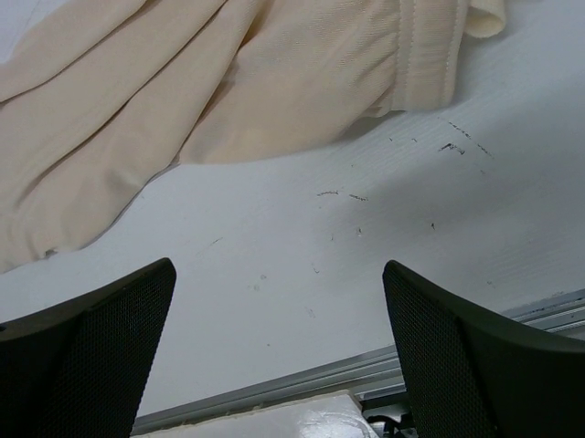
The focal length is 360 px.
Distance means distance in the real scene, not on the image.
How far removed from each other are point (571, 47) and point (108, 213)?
36.5cm

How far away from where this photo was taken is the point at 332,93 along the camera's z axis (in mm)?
210

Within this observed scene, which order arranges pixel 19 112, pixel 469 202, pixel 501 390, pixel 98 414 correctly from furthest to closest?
pixel 19 112, pixel 469 202, pixel 98 414, pixel 501 390

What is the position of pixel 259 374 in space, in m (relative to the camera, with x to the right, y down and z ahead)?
(-0.036, 0.159, 0.378)

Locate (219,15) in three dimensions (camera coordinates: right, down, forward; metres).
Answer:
(-0.047, -0.135, 0.228)

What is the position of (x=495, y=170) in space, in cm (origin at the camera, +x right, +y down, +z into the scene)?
(12.5, -3.3, 21.8)

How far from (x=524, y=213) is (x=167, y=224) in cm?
27.8

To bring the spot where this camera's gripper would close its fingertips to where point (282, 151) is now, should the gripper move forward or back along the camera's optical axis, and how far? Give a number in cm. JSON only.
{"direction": "forward", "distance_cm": 9.2}

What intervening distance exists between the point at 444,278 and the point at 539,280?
0.060 metres

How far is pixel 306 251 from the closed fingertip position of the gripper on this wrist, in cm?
14.1

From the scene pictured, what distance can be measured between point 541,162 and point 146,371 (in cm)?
23.1

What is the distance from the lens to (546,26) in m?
0.181

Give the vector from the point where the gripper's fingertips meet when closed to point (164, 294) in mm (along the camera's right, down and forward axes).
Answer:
(-43, 10, -12)

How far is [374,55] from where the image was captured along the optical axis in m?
0.190

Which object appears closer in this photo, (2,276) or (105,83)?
(105,83)

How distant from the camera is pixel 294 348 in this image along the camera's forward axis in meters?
0.344

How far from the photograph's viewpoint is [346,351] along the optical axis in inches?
12.75

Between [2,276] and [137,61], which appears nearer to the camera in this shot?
[137,61]

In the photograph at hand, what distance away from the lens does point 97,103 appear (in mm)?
284

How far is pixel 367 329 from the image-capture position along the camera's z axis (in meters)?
0.305

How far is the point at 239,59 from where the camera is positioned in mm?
236

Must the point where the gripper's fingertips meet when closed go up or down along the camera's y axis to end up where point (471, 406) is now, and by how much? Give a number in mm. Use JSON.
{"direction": "down", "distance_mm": 23}

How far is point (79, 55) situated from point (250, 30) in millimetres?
143

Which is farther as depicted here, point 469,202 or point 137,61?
point 137,61

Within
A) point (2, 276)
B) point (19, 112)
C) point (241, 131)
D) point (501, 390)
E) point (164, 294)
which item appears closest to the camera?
point (501, 390)

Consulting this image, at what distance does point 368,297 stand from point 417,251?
59mm

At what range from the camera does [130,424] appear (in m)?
0.110
